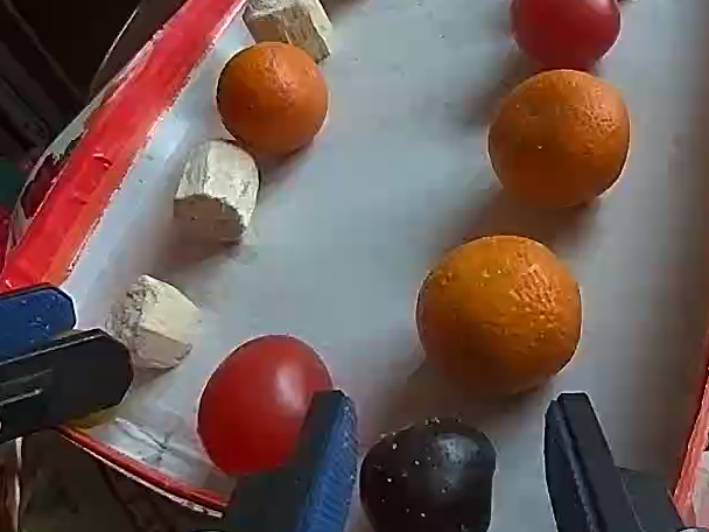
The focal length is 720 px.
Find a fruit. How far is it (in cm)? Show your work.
Position in the image: (273, 95)
Endpoints: (224, 122), (321, 74)
Apparent size = √((321 − 224)² + (122 − 74)²) = 108 px
True size ≈ 3.4 cm
Distance = focal length × true size / apparent size = 720 × 3.4 / 108 = 22.7 cm
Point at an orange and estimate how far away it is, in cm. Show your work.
Position in the image: (499, 306)
Endpoints: (416, 315), (581, 315)
Apparent size = 581 − 416 = 165 px
True size ≈ 3.4 cm
Distance = focal length × true size / apparent size = 720 × 3.4 / 165 = 14.8 cm
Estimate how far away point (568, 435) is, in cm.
10.8
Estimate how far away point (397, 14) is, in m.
0.263
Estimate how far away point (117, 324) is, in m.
0.185
